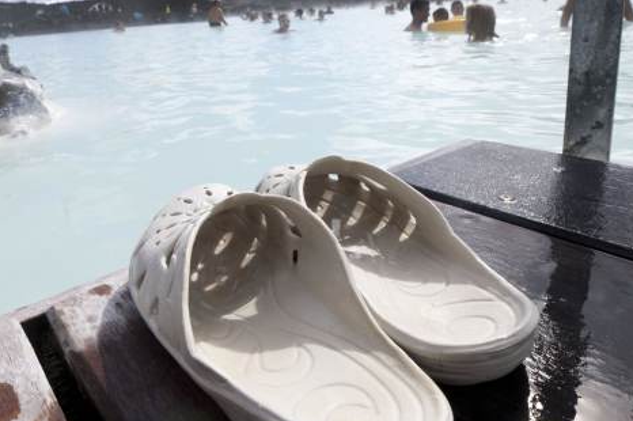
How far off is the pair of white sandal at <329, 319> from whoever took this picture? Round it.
0.39 m
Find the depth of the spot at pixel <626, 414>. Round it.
0.36 m
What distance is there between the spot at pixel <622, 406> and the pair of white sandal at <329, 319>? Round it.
0.18 m
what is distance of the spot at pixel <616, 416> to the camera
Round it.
0.36 m
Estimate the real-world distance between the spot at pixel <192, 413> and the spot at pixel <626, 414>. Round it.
0.26 m
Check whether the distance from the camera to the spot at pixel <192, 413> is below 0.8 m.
Yes
